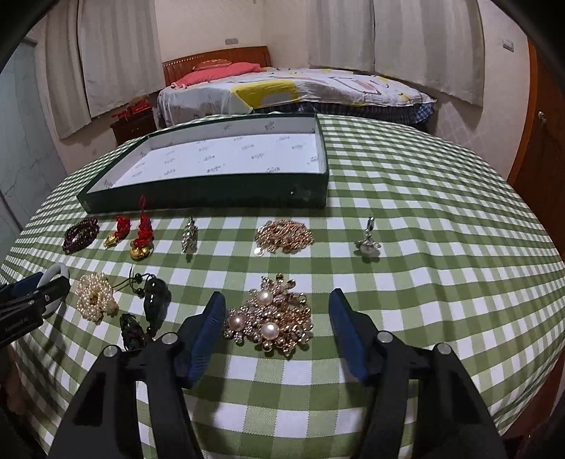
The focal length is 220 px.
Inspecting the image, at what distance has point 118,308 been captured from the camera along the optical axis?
0.420ft

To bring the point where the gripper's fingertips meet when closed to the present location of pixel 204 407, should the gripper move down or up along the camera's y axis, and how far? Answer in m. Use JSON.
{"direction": "down", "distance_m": 0.048}

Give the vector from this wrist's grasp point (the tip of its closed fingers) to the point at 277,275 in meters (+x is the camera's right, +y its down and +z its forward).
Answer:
(0.000, -0.016, 0.002)

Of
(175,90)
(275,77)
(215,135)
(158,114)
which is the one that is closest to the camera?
(215,135)

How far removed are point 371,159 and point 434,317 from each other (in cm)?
22.1

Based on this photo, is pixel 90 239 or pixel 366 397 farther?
pixel 90 239

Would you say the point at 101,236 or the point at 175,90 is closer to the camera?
the point at 101,236

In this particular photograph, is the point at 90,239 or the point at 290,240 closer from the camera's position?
the point at 290,240

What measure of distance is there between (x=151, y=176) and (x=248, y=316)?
0.263 m

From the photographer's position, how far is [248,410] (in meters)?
0.082

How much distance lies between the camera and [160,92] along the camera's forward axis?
164.7 cm

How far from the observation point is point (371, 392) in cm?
8.2

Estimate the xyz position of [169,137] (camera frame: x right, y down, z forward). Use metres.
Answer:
(-0.205, -0.203, 0.346)

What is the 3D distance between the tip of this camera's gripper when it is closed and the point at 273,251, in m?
0.041

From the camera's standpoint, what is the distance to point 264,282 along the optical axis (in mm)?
129

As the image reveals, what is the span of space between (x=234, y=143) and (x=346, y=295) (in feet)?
0.942

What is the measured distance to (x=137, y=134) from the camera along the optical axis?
5.421 ft

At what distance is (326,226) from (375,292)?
68mm

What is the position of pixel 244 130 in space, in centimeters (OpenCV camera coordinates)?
(-5.2, -19.1, 33.2)

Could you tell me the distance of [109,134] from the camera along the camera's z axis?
1.680 metres

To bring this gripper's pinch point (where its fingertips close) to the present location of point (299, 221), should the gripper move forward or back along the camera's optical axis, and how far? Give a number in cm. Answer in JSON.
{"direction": "forward", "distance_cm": 4.8}

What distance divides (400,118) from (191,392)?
1.356 meters

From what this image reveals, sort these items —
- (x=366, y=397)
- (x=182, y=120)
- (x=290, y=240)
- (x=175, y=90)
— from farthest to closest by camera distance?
(x=175, y=90) → (x=182, y=120) → (x=290, y=240) → (x=366, y=397)

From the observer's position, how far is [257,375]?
97 millimetres

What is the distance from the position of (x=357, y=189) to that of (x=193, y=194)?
161 mm

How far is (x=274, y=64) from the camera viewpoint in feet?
6.951

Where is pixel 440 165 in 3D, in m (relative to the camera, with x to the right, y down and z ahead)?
(0.260, -0.122, 0.252)
